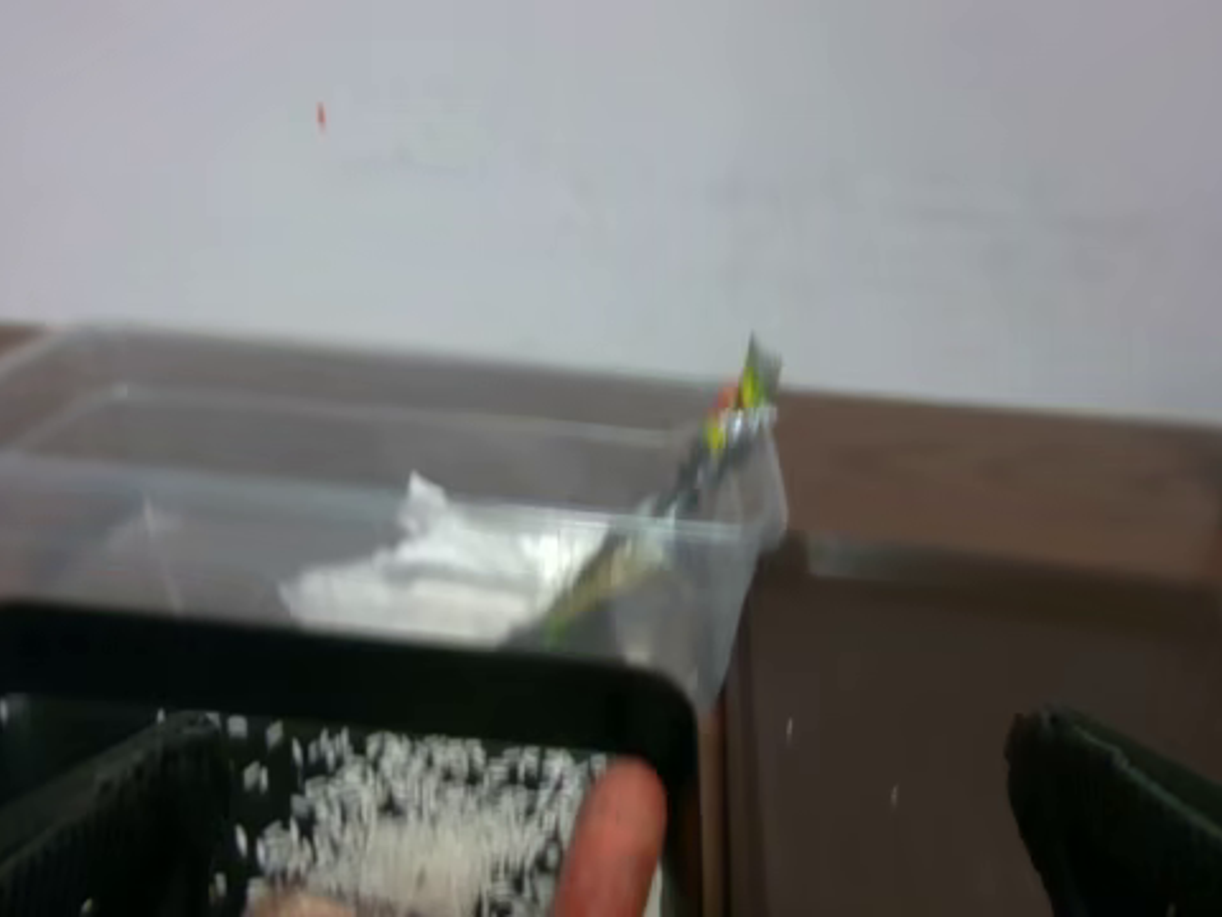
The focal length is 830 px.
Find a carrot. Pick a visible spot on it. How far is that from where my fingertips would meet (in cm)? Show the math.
Where the fingertips would meet: at (614, 752), depth ~ 9.5 cm
Carrot: at (619, 836), depth ~ 24.4 cm
Ahead = object depth - fingertip depth = 24.4 - 9.5 = 14.9 cm
Right of the fingertips ~ 0.0 cm
Down from the fingertips ~ 7.8 cm
Total distance = sqrt(ahead**2 + right**2 + down**2) = sqrt(14.9**2 + 0.0**2 + 7.8**2) = 16.8 cm
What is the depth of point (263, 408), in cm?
39.7
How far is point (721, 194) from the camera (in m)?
0.562
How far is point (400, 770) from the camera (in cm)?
29.3
